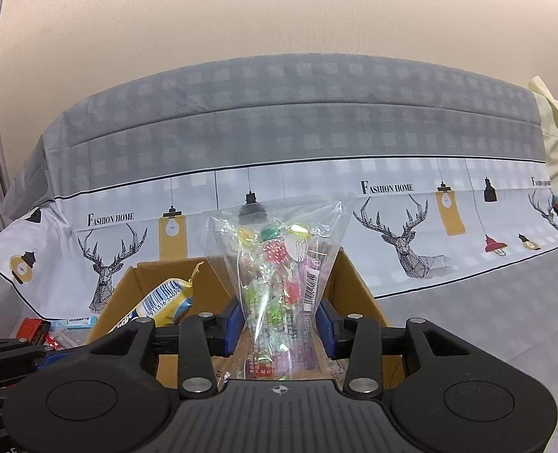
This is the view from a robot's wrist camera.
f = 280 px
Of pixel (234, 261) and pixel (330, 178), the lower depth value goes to pixel (234, 261).
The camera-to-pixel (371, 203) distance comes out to 580 mm.
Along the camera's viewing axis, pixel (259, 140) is 580 mm out.
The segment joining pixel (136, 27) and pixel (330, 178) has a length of 717 mm.
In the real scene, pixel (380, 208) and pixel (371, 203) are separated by 21 mm, point to point.
